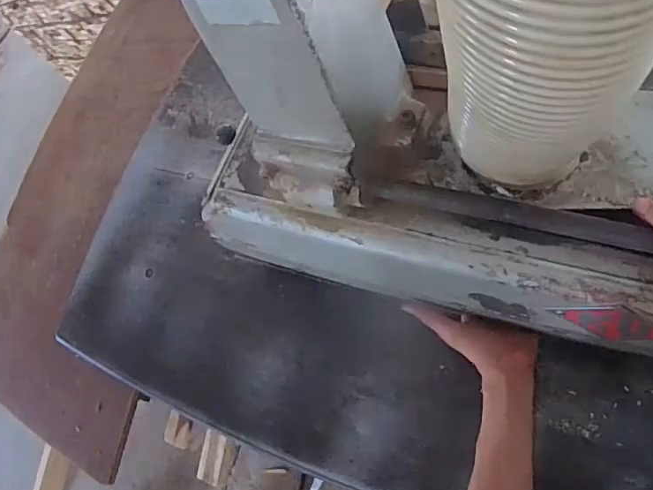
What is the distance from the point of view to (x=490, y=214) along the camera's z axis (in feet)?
1.515

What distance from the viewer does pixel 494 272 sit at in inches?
18.41

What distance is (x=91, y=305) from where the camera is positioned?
0.868 m

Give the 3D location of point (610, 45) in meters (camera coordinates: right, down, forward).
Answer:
(0.118, -0.084, 0.195)

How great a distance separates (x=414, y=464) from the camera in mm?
594

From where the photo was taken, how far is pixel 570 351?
59.3 cm

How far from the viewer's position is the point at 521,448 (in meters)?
0.484

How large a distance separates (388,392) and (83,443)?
62.3 centimetres

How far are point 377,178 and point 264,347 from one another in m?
0.317

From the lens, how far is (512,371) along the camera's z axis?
20.49 inches

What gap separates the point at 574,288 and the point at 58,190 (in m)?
1.113

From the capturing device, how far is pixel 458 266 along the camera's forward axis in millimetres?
484

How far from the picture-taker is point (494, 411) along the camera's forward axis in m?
0.512

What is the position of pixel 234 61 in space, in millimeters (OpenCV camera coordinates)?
(-76, -144, 415)

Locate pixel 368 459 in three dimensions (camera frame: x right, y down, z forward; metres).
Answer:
(0.044, 0.256, 0.613)

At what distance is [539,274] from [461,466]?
263 millimetres
